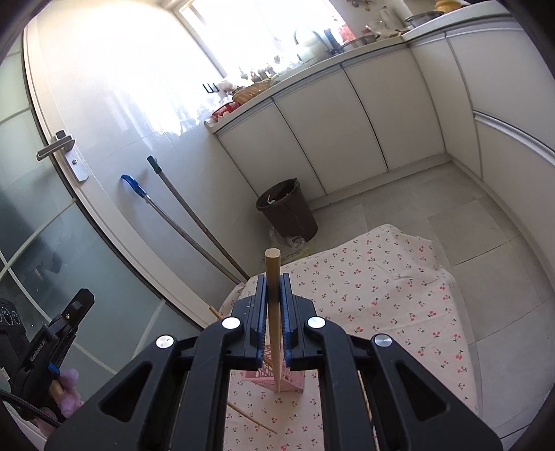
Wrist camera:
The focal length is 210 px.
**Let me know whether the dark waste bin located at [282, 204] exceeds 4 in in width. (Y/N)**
Y

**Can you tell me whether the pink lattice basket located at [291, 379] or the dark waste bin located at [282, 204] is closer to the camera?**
pink lattice basket

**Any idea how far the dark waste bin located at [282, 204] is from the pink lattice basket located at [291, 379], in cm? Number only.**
80.6

